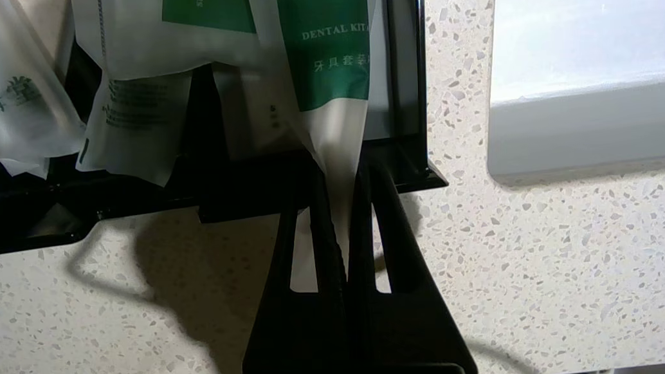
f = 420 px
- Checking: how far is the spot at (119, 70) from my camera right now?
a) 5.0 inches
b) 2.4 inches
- a
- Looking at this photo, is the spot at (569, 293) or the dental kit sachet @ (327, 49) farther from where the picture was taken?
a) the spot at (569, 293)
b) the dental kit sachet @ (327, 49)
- a
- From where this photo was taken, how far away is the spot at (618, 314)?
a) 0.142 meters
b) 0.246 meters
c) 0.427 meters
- b
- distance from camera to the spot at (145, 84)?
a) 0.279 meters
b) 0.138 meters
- b
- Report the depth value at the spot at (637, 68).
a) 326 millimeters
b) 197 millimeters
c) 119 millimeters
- a
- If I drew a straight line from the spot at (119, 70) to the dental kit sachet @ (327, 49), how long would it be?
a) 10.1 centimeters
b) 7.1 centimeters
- b
